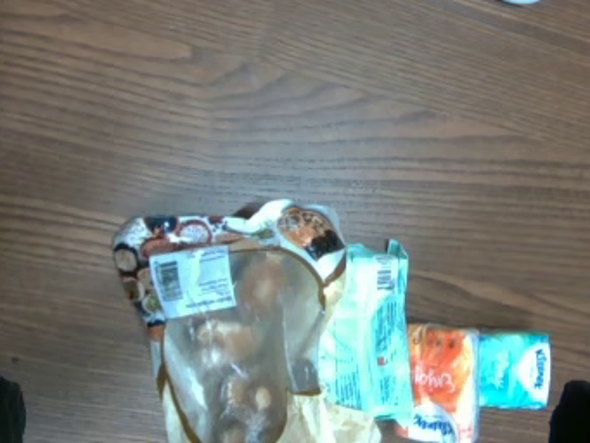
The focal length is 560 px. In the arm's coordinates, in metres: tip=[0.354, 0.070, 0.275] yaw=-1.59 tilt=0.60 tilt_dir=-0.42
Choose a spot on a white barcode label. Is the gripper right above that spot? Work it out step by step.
White barcode label: at (189, 274)
Where the gripper would land: (170, 298)
Offset right in the picture ≈ 0.010 m
Offset up in the picture ≈ 0.014 m
Picture right, in the arm's axes = (cos(yaw), sin(yaw)) = (cos(-1.59), sin(-1.59)) = (-0.019, -1.000)
Picture up, in the arm's axes = (-sin(yaw), cos(yaw)) = (1.000, -0.019)
Move = offset right × picture right + offset up × picture up = 0.010 × (-0.019, -1.000) + 0.014 × (1.000, -0.019) = (0.014, -0.010) m
New position = tip + move = (0.354, 0.070) + (0.014, -0.010) = (0.368, 0.060) m
Distance to move = √(0.014² + (-0.010)²) = 0.017 m
Lined up (within 0.02 m)? 0.017 < 0.02, so yes
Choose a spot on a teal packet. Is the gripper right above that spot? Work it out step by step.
Teal packet: at (513, 362)
Where the gripper would land: (170, 298)
Offset right in the picture ≈ 0.241 m
Offset up in the picture ≈ -0.048 m
Picture right, in the arm's axes = (cos(yaw), sin(yaw)) = (cos(-1.59), sin(-1.59)) = (-0.019, -1.000)
Picture up, in the arm's axes = (-sin(yaw), cos(yaw)) = (1.000, -0.019)
Move = offset right × picture right + offset up × picture up = 0.241 × (-0.019, -1.000) + (-0.048) × (1.000, -0.019) = (-0.053, -0.240) m
New position = tip + move = (0.354, 0.070) + (-0.053, -0.240) = (0.301, -0.170) m
Distance to move = √((-0.053)² + (-0.240)²) = 0.246 m
Lined up (within 0.02 m)? 0.246 ≥ 0.02, so no
